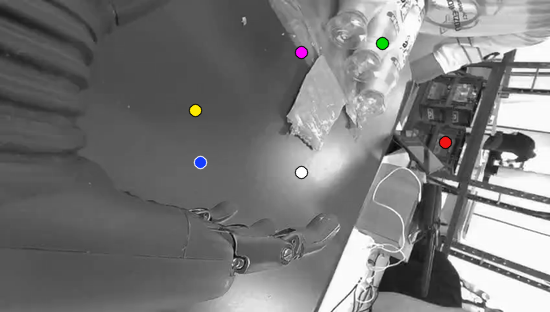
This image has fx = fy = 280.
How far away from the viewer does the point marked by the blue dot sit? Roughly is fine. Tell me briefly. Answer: The camera is 34 cm from the point marked by the blue dot.
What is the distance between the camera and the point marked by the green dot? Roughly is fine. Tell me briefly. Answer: That's 49 cm.
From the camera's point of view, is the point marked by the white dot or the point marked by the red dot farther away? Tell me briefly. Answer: The point marked by the red dot, by depth.
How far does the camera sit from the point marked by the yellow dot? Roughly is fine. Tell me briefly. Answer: The point marked by the yellow dot sits about 32 cm away.
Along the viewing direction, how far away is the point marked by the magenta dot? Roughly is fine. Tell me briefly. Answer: I'd estimate 44 cm.
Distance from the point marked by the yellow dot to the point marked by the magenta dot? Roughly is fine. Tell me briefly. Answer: Estimated: 21 cm.
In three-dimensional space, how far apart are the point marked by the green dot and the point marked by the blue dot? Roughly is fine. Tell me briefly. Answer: I get 38 cm.
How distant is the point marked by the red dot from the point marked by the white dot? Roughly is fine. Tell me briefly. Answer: I get 240 cm.
